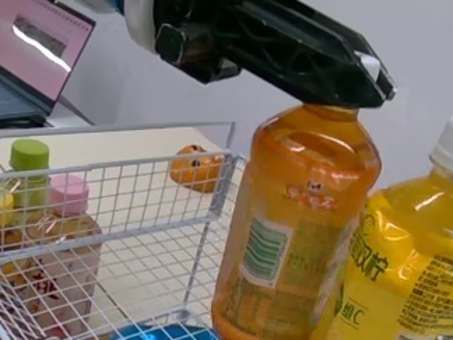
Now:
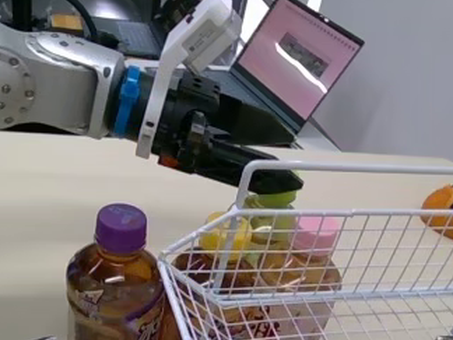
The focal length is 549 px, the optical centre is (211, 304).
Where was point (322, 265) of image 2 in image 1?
[76, 214]
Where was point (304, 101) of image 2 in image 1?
[50, 82]
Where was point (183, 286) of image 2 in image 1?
out of view
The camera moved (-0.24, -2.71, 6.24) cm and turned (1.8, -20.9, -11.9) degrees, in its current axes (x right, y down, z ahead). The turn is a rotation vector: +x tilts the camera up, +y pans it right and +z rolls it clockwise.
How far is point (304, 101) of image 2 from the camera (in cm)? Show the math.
In image 1: (50, 82)
Lens distortion: small
Without the rotation = (50, 82) rotated by (-1.8, 20.9, 11.9) degrees = (299, 100)
Shift in x = 299 - 304 = -5 px, too small to triangulate
Estimated depth ≈ 105.1 cm
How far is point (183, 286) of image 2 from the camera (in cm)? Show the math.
In image 1: out of view, so can't triangulate
Estimated depth ≈ 25.8 cm
